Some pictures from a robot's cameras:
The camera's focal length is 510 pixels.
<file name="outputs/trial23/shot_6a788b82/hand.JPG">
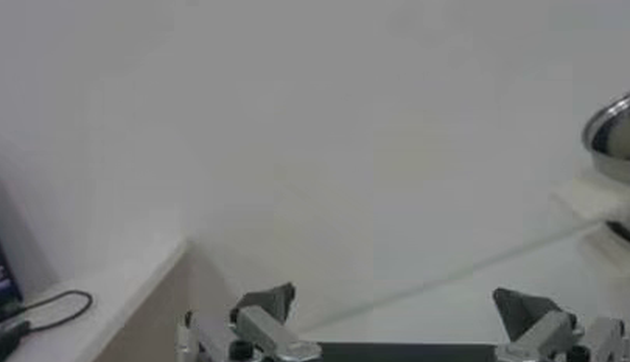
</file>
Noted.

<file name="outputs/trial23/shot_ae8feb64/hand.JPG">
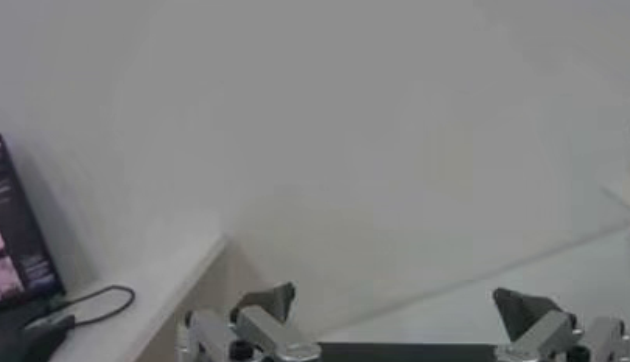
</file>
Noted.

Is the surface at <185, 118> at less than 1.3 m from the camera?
Yes.

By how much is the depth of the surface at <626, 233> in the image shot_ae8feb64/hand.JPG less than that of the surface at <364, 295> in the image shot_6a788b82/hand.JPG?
0.115 m.

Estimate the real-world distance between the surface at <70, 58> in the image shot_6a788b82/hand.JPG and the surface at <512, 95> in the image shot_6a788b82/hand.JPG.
0.599 m.

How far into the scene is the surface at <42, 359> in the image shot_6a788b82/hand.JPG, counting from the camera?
0.528 m.

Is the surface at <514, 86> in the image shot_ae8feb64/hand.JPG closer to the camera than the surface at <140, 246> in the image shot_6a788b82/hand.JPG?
Yes.

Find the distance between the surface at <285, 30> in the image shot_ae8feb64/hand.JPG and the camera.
0.681 m.

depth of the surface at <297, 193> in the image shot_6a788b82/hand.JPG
0.739 m.

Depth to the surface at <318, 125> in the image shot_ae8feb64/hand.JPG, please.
0.708 m.

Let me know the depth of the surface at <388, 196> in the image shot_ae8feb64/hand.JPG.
0.719 m.

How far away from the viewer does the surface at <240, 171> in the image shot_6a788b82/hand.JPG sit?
0.741 m.

